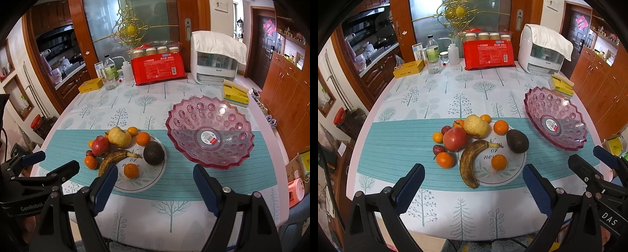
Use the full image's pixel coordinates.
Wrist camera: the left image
Tell me the distance between the camera and the dark avocado near (154, 153). Report lengths in metres. A rough figure will do. Number only.
0.29

From where the camera stands, is the yellow tissue pack near (235, 95) or the round white mat near (155, 180) closer?
round white mat

How wide must the gripper open to fit around the yellow pear near (119, 136) (metres)? A rough figure will do. Number only.
0.05

camera to the red apple near (101, 146) distance pls
Report lengths in metres. A rough figure will do. Number only.
0.32

How far does the camera sit from the brown banana near (114, 157) (metres)? A rough figure will do. Number only.
0.32

For a 0.038 meters opening, is the dark avocado near (154, 153) narrow enough? Reply YES or NO.
NO.

